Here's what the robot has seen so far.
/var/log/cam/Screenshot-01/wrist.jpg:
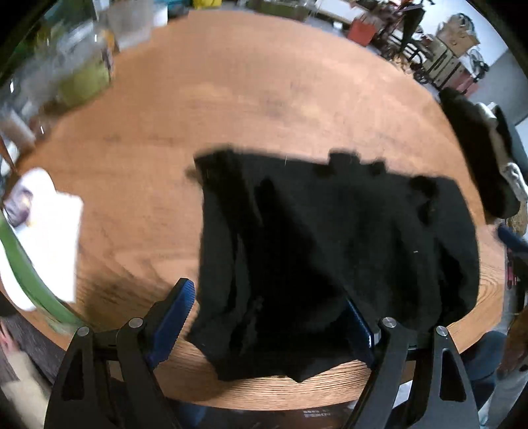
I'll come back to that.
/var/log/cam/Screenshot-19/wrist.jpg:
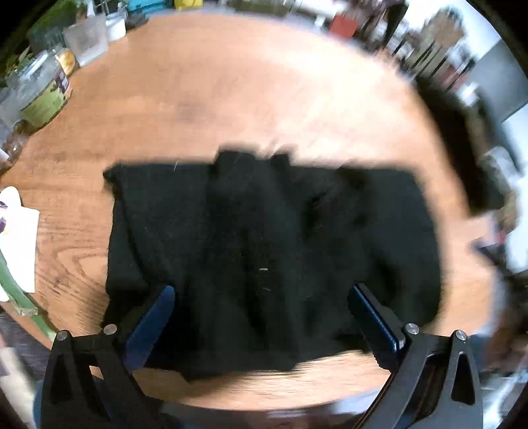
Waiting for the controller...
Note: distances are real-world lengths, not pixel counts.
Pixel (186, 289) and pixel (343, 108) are 296 mm apart.
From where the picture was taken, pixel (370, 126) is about 246 mm away.
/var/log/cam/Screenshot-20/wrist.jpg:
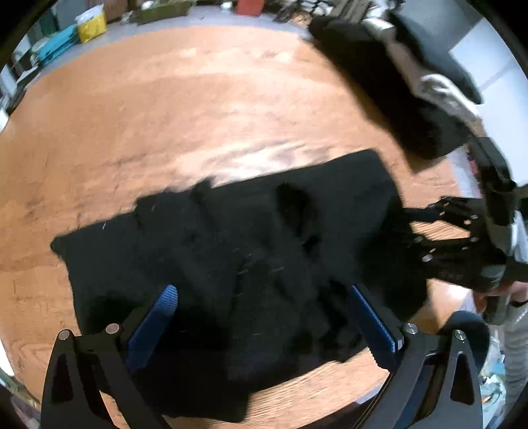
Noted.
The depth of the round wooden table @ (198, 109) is 191 mm.
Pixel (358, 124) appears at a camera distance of 244 mm.
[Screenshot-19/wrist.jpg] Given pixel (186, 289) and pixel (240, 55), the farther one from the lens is pixel (240, 55).
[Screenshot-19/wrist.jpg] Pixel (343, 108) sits 244 mm from the camera.
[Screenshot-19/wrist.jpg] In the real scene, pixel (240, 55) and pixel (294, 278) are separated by 325 mm, point to point.
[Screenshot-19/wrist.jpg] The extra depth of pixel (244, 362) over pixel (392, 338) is 73 mm.
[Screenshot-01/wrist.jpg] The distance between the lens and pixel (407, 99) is 274 mm.
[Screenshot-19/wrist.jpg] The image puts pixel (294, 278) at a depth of 157 mm.
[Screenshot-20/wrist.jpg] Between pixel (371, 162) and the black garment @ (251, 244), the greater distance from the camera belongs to pixel (371, 162).
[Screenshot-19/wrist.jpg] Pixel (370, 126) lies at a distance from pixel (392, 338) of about 286 mm.
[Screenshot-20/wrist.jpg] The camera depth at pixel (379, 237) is 197 mm.
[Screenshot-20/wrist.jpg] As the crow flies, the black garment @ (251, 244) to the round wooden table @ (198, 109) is 159 mm.
